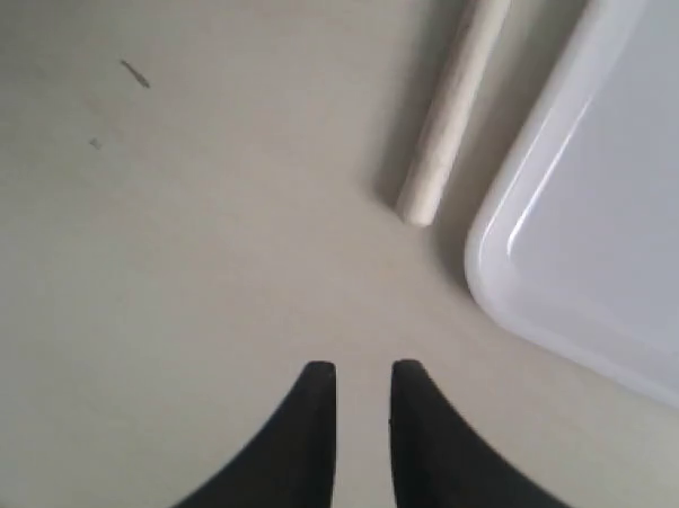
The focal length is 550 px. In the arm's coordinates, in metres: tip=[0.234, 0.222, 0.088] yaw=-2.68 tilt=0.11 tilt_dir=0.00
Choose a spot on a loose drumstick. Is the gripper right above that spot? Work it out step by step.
Loose drumstick: at (451, 112)
Spot straight below the gripper: (386, 254)
Offset right in the picture ≈ 0.022 m
Offset up in the picture ≈ 0.055 m
Picture right, in the arm's axes = (cos(yaw), sin(yaw)) = (cos(-2.68), sin(-2.68)) = (-0.895, -0.445)
Picture up, in the arm's axes = (-sin(yaw), cos(yaw)) = (0.445, -0.895)
Move = offset right × picture right + offset up × picture up = 0.022 × (-0.895, -0.445) + 0.055 × (0.445, -0.895) = (0.005, -0.059) m
Target = tip + move = (0.234, 0.222) + (0.005, -0.059) = (0.239, 0.163) m
Length of the move = √(0.005² + (-0.059)²) = 0.059 m
Lined up (within 0.02 m)? 0.059 ≥ 0.02, so no
